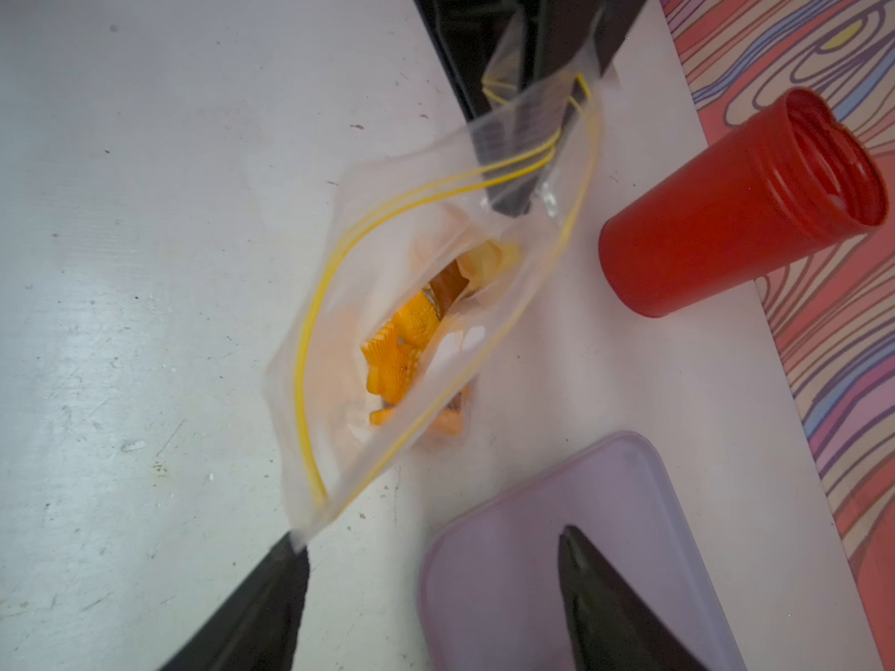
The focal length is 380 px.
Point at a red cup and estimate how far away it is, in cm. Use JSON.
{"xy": [784, 189], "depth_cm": 23.9}
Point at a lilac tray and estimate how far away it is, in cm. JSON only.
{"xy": [489, 599], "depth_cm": 24.5}
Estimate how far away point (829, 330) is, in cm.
41.5
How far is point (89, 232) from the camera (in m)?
0.21
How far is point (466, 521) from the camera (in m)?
0.25
